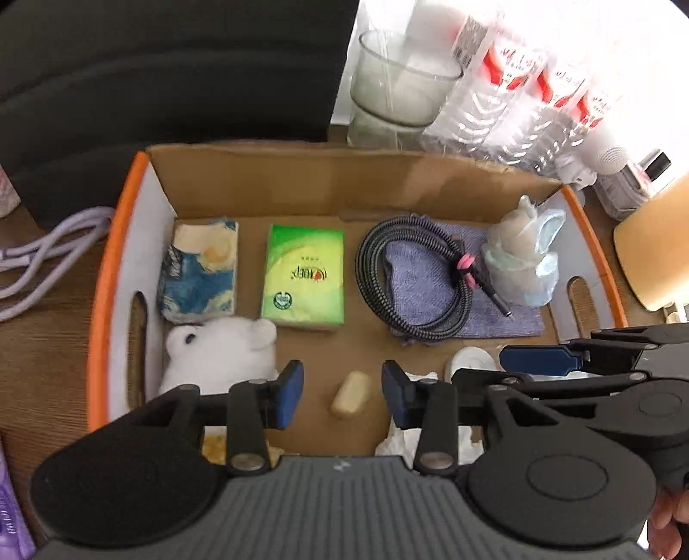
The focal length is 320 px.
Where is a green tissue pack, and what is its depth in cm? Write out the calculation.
Location: (304, 278)
Edges: (265, 274), (344, 280)
Size in pixels = √((344 − 265)² + (280 − 274)²) = 79 px
Physical size ≈ 4.7 cm
Depth = focal length × physical size ÷ size in pixels = 320 × 4.7 ÷ 79 = 19.0 cm
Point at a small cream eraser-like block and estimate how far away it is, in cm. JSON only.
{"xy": [351, 394], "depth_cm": 17.3}
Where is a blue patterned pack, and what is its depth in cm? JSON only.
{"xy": [200, 272], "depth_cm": 18.0}
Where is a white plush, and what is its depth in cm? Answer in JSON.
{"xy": [220, 351], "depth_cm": 14.0}
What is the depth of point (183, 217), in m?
0.207
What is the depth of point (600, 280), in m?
0.194
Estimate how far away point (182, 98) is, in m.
0.139
